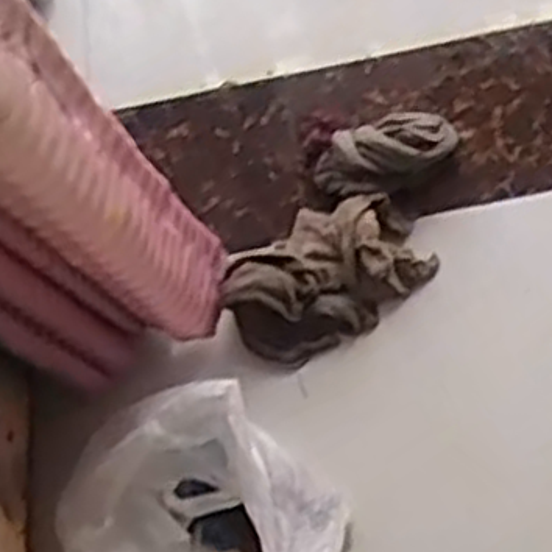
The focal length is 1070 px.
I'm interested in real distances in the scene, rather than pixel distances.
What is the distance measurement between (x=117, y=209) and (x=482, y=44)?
2.156 ft

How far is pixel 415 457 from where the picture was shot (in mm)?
1290

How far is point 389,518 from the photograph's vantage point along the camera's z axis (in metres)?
1.279

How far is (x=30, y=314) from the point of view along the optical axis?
1.187 metres

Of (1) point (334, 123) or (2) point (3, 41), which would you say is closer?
(2) point (3, 41)

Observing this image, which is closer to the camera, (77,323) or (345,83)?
(77,323)

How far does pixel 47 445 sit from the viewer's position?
4.342 feet

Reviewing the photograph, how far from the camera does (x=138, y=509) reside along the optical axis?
1269 millimetres

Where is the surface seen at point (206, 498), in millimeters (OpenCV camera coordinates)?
(-80, 261, 1324)

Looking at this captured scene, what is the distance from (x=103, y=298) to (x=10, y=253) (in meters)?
0.181

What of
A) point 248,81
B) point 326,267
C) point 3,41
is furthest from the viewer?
point 248,81

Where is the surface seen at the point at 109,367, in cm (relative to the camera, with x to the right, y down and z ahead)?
(-20.1, 10.9, 135.6)

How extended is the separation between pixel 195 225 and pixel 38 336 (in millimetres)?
221

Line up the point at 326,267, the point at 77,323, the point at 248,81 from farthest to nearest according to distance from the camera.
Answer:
the point at 248,81 > the point at 326,267 > the point at 77,323

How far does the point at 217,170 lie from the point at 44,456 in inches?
18.80

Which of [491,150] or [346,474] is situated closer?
[346,474]

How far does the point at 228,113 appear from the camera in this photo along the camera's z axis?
1558mm

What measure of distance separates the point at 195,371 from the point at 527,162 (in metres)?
0.520

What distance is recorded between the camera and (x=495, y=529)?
4.208 ft

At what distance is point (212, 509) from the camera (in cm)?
132.5

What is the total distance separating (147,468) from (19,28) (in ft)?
1.812

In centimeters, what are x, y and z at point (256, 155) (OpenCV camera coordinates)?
(-2.7, -17.0, 150.6)

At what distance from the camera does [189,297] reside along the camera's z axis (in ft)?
4.466
